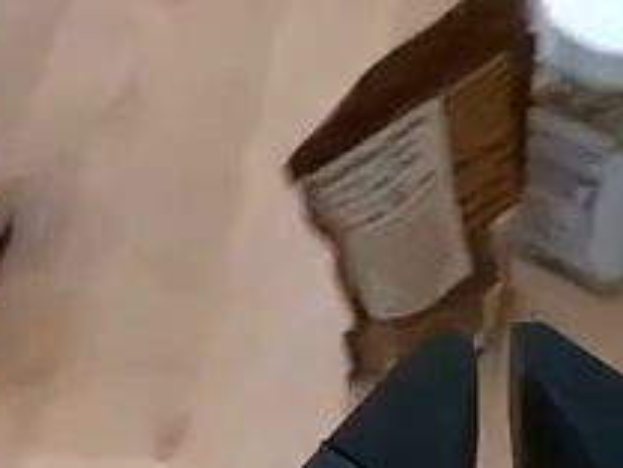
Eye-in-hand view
distant one of pixel <81, 7>, the sachet at <412, 189>: Pixel <81, 7>
pixel <213, 383> depth (from camera): 30.7 centimeters
greater camera distance (the white-lidded jar at <621, 84>, pixel <603, 287>): Pixel <603, 287>
pixel <260, 204> distance from lens: 34.5 centimeters
